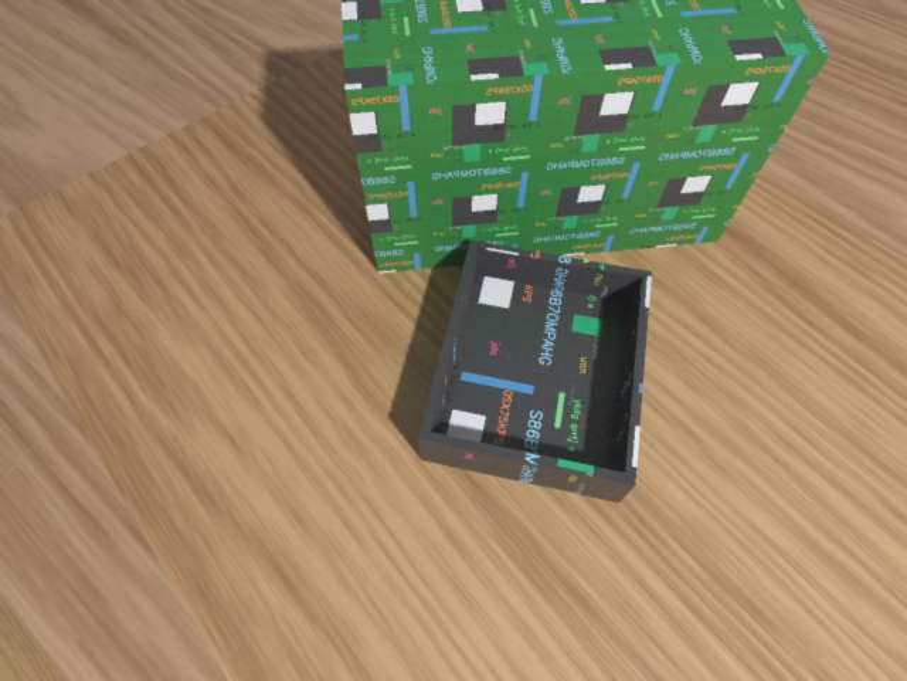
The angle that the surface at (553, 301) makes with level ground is 0°.
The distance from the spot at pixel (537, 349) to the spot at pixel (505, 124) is 0.122 m.
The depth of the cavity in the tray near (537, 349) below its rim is 0.026 m.
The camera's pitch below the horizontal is 60°.
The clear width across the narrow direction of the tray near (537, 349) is 0.092 m.
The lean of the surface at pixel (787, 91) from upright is 0°.
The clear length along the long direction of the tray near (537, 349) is 0.112 m.
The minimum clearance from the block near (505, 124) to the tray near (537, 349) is 0.005 m.
